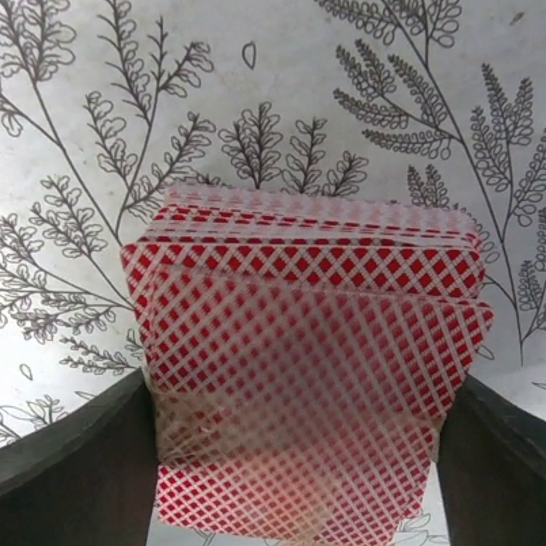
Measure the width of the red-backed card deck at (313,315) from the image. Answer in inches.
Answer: 2.5
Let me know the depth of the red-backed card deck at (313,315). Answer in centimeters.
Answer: 11.0
